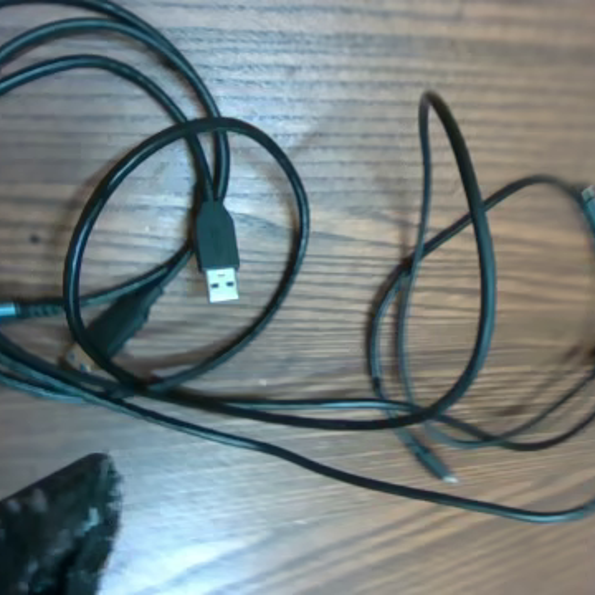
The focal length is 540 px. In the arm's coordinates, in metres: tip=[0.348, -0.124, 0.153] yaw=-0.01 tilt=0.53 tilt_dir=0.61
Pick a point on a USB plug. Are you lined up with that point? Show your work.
USB plug: at (215, 230)
Going straight down, the gripper lands at: (216, 319)
Gap right in the picture ≈ 0.000 m
Gap up in the picture ≈ 0.040 m
Picture right, in the arm's axes = (cos(yaw), sin(yaw)) = (cos(-0.01), sin(-0.01)) = (1.000, -0.010)
Picture up, in the arm's axes = (-sin(yaw), cos(yaw)) = (0.010, 1.000)
Move = gap right · picture right + gap up · picture up = 0.000 · (1.000, -0.010) + 0.040 · (0.010, 1.000) = (0.000, 0.040) m
Goal = tip + move = (0.348, -0.124) + (0.000, 0.040) = (0.348, -0.084) m
Length of the move = √(0.000² + 0.040²) = 0.040 m
Lined up (within 0.02 m)? 0.040 ≥ 0.02, so no
